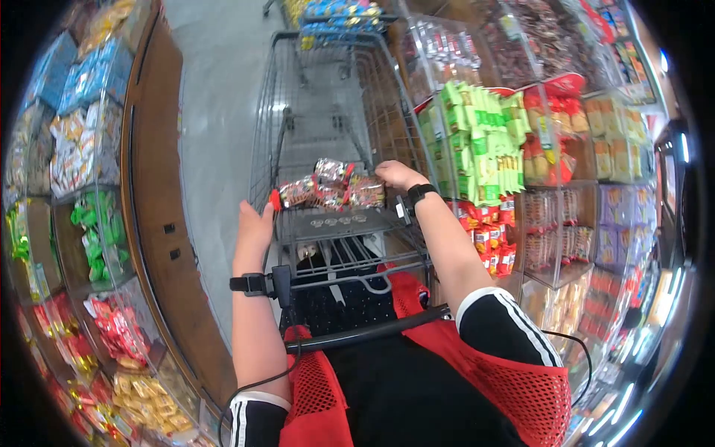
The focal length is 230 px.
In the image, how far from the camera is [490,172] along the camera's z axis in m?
0.52

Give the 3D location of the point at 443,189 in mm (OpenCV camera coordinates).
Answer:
(280, -75, 651)

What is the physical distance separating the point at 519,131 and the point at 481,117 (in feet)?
0.46

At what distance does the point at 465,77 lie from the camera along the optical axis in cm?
60.7

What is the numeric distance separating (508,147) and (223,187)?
136.0cm

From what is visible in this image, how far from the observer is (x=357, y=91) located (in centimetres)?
137.8

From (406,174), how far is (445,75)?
1.365 ft

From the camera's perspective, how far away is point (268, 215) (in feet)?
1.31

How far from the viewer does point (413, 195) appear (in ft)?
1.47

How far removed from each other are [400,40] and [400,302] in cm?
90.6

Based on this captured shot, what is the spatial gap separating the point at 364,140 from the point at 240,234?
1136 millimetres

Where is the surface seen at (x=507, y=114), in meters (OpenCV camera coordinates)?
(0.457, -0.294, 0.508)

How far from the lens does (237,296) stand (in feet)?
0.98

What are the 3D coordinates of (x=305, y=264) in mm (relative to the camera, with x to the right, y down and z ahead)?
(-253, 276, 1231)

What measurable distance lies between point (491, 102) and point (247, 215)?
0.70 meters

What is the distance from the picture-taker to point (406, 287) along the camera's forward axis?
1.790 feet

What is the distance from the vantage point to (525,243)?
62.9 centimetres

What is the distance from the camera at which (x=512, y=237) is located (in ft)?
2.21
